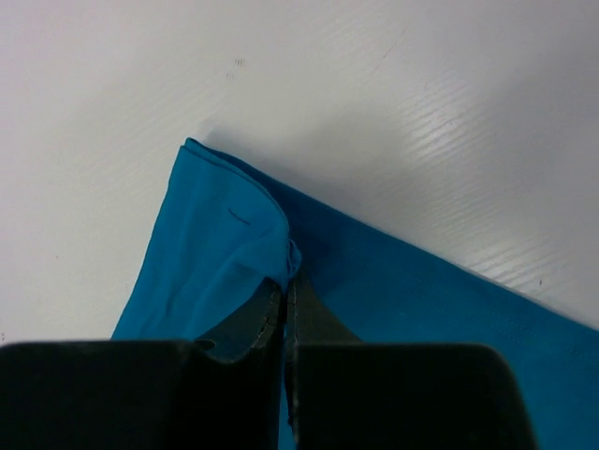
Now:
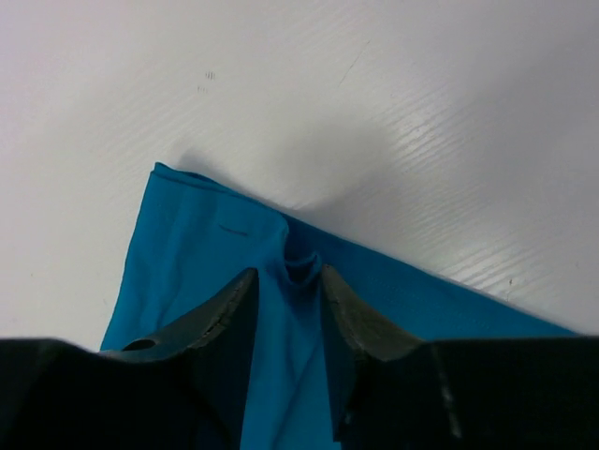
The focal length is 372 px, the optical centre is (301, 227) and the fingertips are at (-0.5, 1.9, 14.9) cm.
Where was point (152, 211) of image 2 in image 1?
[178, 187]
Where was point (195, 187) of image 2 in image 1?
[219, 167]
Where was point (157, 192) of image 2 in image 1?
[185, 168]
